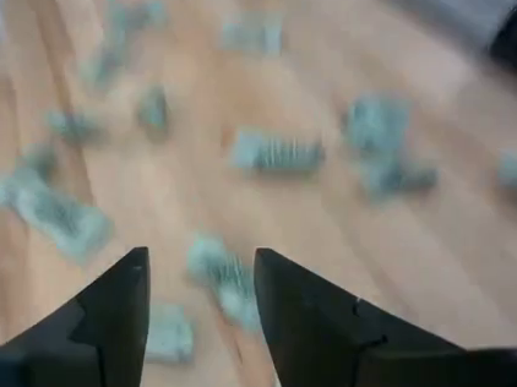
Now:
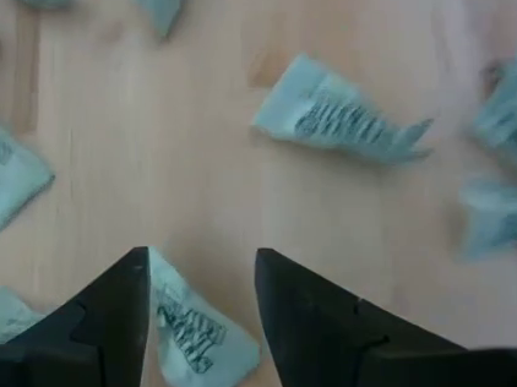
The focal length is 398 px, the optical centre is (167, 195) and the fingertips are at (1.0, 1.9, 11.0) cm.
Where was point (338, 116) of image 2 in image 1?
[273, 150]
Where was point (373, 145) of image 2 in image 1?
[297, 160]
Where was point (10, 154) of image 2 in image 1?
[87, 212]
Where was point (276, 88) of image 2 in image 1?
[235, 144]
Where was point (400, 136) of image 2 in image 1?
[307, 152]
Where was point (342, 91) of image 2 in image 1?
[269, 137]
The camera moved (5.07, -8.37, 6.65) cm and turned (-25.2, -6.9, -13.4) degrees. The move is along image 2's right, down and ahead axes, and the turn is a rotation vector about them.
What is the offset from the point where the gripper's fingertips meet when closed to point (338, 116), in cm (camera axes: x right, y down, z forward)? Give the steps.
Match in image 1: (273, 150)
Lens distortion: small
Corrected for the turn = (273, 150) rotated by (25.2, 6.9, 13.4) degrees = (380, -15)
Shift in y = -15 - 116 = -131 px
Pixels from centre = -15 - 195 = -210 px
Depth = (focal length * move down - pixels from centre * move ahead) / shift = (398 * (-8.37) - (-210) * 6.65) / (-131) = (-3331.26 - (-1396.5)) / (-131) = -1934.76 / (-131) = 14.8 cm
Right of the camera = (x - centre x) * depth / focal length = (338 - 167) * 14.8 / 398 = 6.4 cm
Down from the camera = (y - centre y) * depth / focal length = (116 - 195) * 14.8 / 398 = -2.9 cm
From the fingertips = (right, down, depth) - fingertips = (6.4, -2.9, 14.8) - (1.0, 1.9, 11.0) = (5.4, -4.8, 3.8) cm
Would closing now pinch that exact spot? no
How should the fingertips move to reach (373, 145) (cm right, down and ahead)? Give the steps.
Match in image 1: (297, 160)
Lens distortion: small
Corrected for the turn = (297, 160) rotated by (25.2, 6.9, 13.4) degrees = (404, 4)
Shift in y = 4 - 145 = -141 px
Pixels from centre = 4 - 195 = -191 px
Depth = (focal length * move down - pixels from centre * move ahead) / shift = (398 * (-8.37) - (-191) * 6.65) / (-141) = (-3331.26 - (-1270.15)) / (-141) = -2061.11 / (-141) = 14.6 cm
Right of the camera = (x - centre x) * depth / focal length = (373 - 167) * 14.6 / 398 = 7.6 cm
Down from the camera = (y - centre y) * depth / focal length = (145 - 195) * 14.6 / 398 = -1.8 cm
From the fingertips = (right, down, depth) - fingertips = (7.6, -1.8, 14.6) - (1.0, 1.9, 11.0) = (6.6, -3.7, 3.6) cm
Would closing now pinch that exact spot? no
